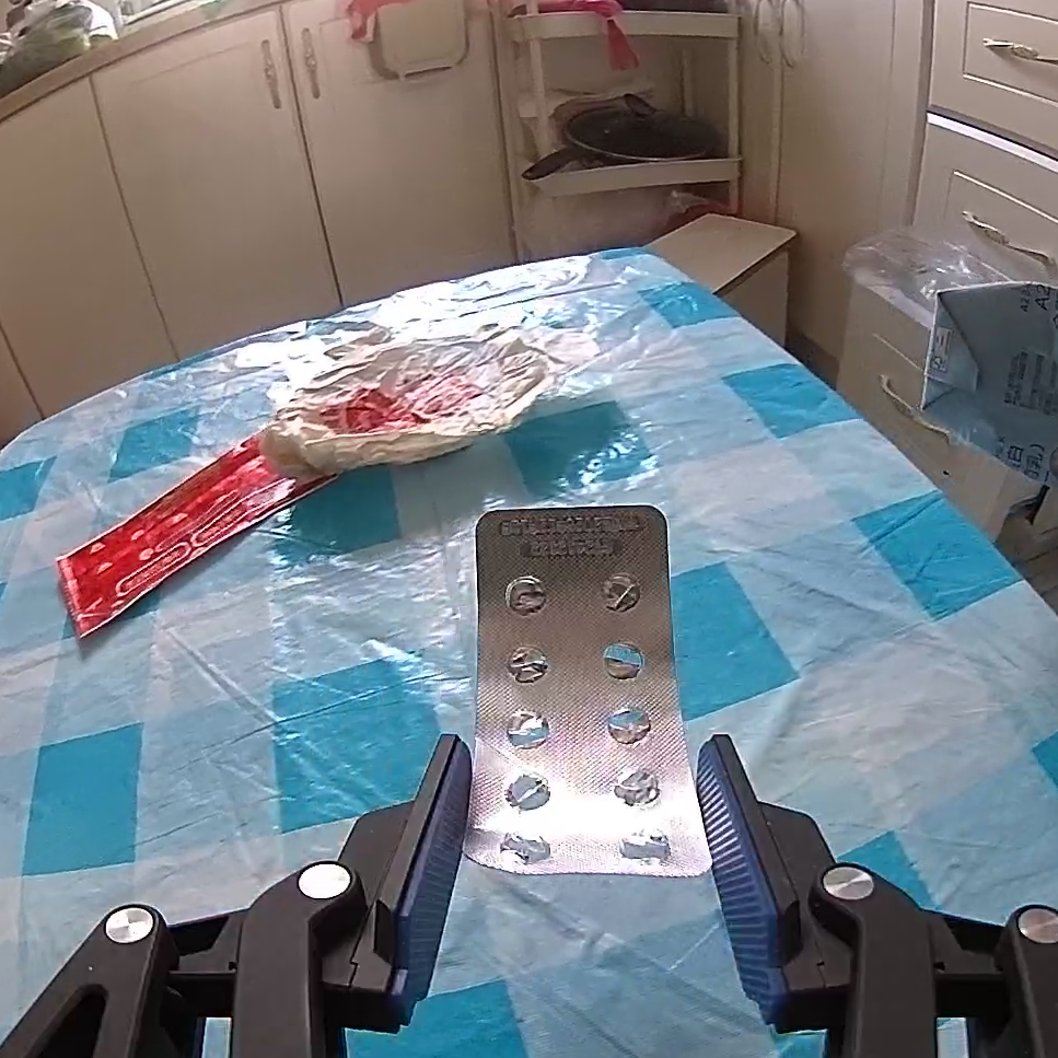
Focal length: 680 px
the silver blister pack seen at (580, 739) grasp width:
0.041 m.
distance from camera to the red wrapper seen at (105, 576):
0.253 m.
